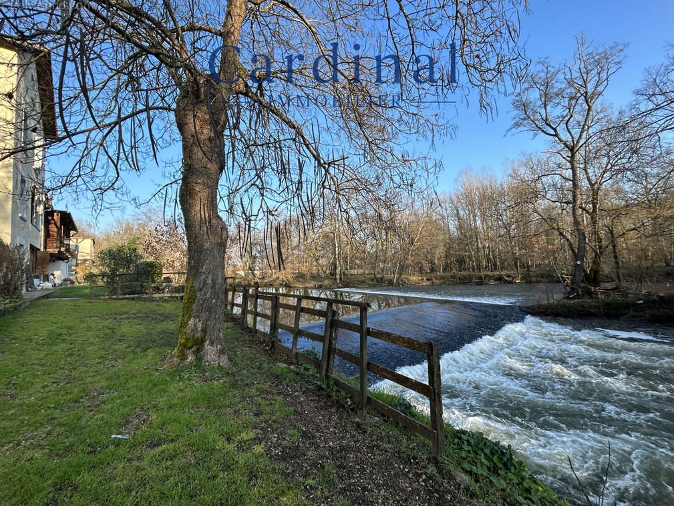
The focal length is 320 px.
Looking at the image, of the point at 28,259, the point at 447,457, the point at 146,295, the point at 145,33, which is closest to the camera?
the point at 145,33

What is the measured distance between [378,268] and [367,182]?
29.8 metres

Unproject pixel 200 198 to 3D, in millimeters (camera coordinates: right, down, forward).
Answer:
(-2132, -851, 4873)

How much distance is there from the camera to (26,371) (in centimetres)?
479

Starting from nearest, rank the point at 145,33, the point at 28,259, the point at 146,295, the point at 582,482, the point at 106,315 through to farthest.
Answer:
the point at 145,33, the point at 582,482, the point at 106,315, the point at 28,259, the point at 146,295

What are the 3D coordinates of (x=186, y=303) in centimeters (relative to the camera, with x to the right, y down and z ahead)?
(-246, 81, 511)

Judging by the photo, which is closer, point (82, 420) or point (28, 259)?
point (82, 420)

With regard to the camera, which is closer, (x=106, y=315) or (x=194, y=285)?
(x=194, y=285)

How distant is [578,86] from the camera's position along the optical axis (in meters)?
16.2

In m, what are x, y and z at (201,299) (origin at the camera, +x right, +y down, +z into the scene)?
(-2.15, 0.74, 4.99)

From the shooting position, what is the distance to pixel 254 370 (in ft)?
17.1

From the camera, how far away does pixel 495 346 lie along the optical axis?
34.0 feet

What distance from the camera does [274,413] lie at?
3.75 meters

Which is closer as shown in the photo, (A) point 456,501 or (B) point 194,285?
(A) point 456,501

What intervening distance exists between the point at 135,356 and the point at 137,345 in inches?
39.0

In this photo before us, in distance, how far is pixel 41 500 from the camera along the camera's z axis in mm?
2267

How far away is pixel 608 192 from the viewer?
51.2 feet

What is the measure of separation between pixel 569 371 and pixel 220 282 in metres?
8.51

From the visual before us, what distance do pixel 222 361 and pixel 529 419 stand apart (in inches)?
210

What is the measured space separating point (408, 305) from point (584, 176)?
11.7 metres

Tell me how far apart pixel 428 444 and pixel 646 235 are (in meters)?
14.1

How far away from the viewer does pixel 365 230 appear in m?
4.41

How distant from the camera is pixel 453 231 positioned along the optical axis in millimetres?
38471
